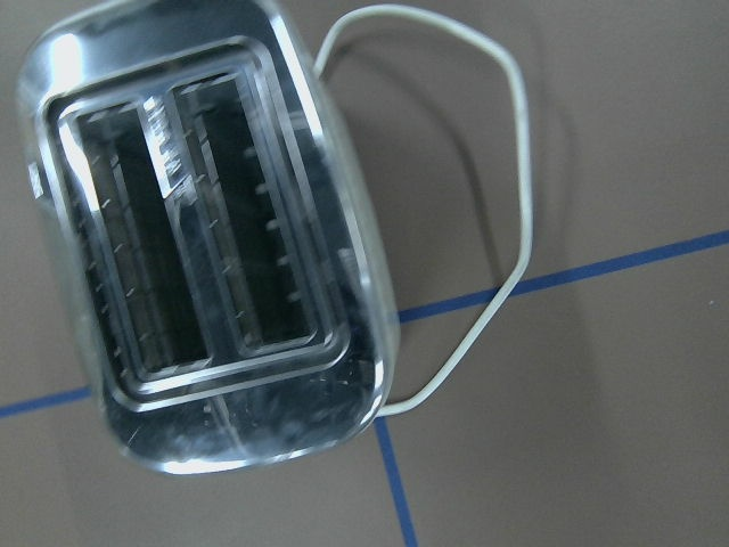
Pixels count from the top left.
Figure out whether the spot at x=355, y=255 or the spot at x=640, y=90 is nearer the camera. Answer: the spot at x=355, y=255
